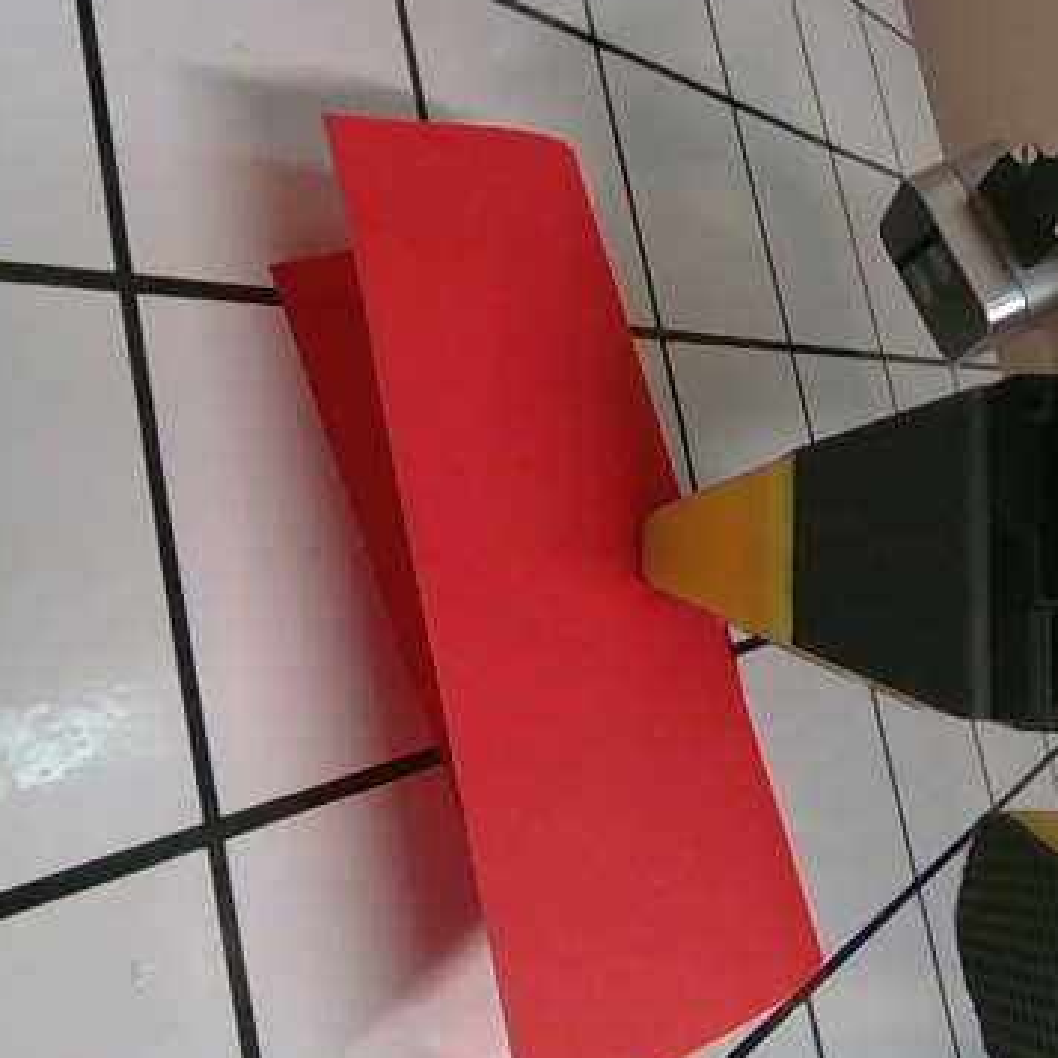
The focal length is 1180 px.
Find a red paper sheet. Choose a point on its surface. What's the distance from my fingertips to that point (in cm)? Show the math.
Where the fingertips would meet: pixel (452, 862), depth ≈ 9.4 cm
Red paper sheet: pixel (649, 919), depth ≈ 23.0 cm
Ahead = object depth − fingertip depth = 23.0 − 9.4 = 13.6 cm
Right of the fingertips ≈ 4.1 cm
Down from the fingertips ≈ 6.1 cm
Total distance = √(ahead² + right² + down²) = √(13.6² + 4.1² + 6.1²) = 15.5 cm
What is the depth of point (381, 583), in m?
0.25
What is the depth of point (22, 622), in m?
0.19
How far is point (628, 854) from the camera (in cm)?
23.1
